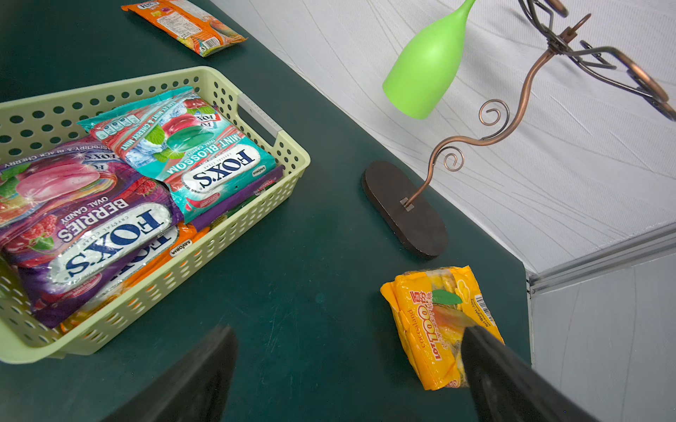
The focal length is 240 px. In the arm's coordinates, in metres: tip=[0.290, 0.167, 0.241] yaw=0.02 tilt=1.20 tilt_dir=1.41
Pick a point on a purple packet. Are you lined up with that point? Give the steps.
Purple packet: at (257, 186)
Spot straight below the gripper: (258, 386)
Offset right in the image ≈ -0.059 m
Offset up in the image ≈ 0.211 m
Image right, in the arm's axes = (cos(yaw), sin(yaw)) = (cos(0.02), sin(0.02)) = (1.000, 0.020)
Image up, in the arm's axes = (-sin(yaw), cos(yaw)) = (-0.020, 1.000)
Move = offset right × image right + offset up × image up = -0.059 × (1.000, 0.020) + 0.211 × (-0.020, 1.000) = (-0.063, 0.210) m
New position = tip + move = (0.290, 0.167) + (-0.063, 0.210) = (0.227, 0.377) m
Length of the move = √((-0.063)² + 0.210²) = 0.219 m
Lined up (within 0.02 m)? 0.219 ≥ 0.02, so no
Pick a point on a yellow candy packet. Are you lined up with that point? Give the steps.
Yellow candy packet: at (433, 321)
Spot straight below the gripper: (258, 386)
Offset right in the image ≈ 0.215 m
Offset up in the image ≈ 0.075 m
Image right, in the arm's axes = (cos(yaw), sin(yaw)) = (cos(0.02), sin(0.02)) = (1.000, 0.020)
Image up, in the arm's axes = (-sin(yaw), cos(yaw)) = (-0.020, 1.000)
Move = offset right × image right + offset up × image up = 0.215 × (1.000, 0.020) + 0.075 × (-0.020, 1.000) = (0.213, 0.079) m
New position = tip + move = (0.290, 0.167) + (0.213, 0.079) = (0.503, 0.246) m
Length of the move = √(0.213² + 0.079²) = 0.227 m
Lined up (within 0.02 m)? 0.227 ≥ 0.02, so no
